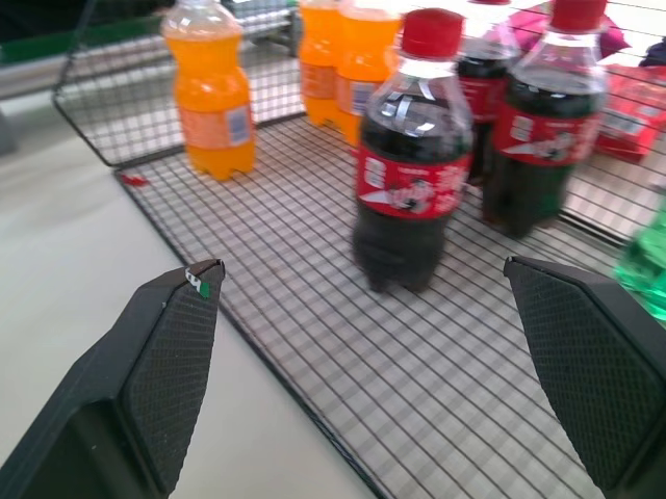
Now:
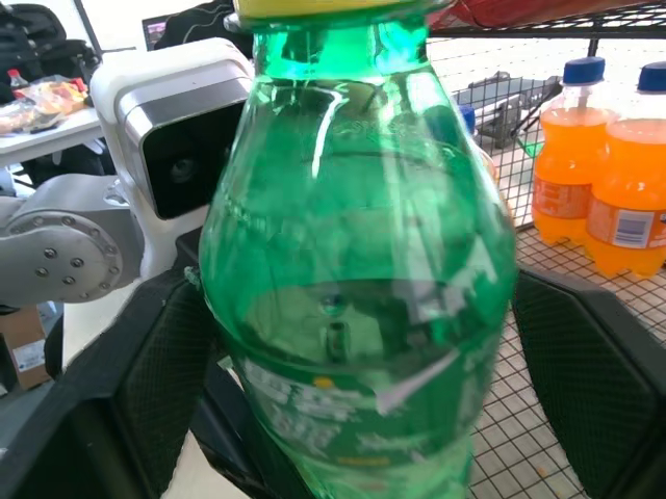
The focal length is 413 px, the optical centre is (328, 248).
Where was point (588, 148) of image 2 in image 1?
[333, 31]
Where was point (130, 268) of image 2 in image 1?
out of view
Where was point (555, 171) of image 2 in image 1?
[312, 53]
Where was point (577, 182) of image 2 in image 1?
[327, 63]
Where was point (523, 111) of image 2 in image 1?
hidden
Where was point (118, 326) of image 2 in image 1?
on the gripper
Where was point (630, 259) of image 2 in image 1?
hidden
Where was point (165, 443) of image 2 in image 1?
on the gripper
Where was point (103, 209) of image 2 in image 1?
out of view
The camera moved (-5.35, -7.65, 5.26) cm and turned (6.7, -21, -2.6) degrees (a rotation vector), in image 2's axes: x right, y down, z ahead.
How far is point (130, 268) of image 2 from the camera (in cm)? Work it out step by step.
In image 1: out of view, so can't triangulate
Estimated depth ≈ 20.2 cm
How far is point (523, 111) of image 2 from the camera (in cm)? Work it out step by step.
In image 1: hidden, so can't triangulate
Estimated depth ≈ 61.5 cm
